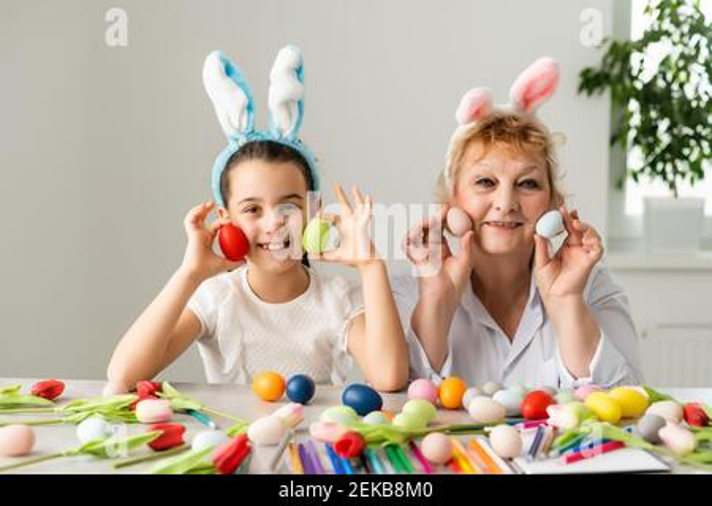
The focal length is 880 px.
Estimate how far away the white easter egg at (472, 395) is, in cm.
109.4
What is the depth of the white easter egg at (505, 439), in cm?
88.8
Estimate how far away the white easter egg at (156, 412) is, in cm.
101.5
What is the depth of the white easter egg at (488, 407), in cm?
102.4
